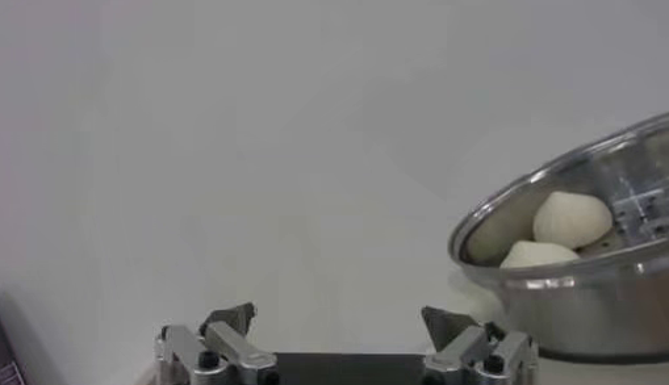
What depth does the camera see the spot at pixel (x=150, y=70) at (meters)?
Maybe 0.689 meters.
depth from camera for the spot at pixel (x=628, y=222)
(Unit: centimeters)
About 43.1 centimeters.
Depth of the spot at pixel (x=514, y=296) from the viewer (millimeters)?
It's roughly 306 millimeters from the lens.
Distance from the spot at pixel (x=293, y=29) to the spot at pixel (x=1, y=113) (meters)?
My estimate is 0.516 meters.
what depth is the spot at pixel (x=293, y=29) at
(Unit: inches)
Somewhere near 26.2 inches.
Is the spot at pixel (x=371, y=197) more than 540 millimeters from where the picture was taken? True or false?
true
